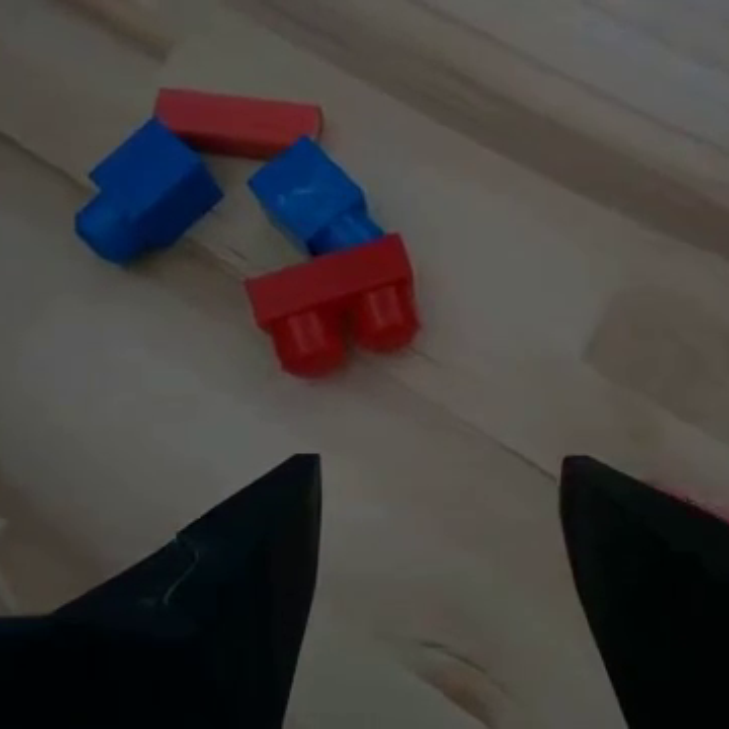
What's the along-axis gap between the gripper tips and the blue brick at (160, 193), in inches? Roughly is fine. 7 in
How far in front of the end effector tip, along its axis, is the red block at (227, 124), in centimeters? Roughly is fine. 22 cm
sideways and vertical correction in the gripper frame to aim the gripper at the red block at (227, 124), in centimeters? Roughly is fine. left by 8 cm, then up by 5 cm
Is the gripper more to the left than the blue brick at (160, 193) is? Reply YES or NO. NO
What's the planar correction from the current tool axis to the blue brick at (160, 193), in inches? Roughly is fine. left by 4 in, then up by 1 in
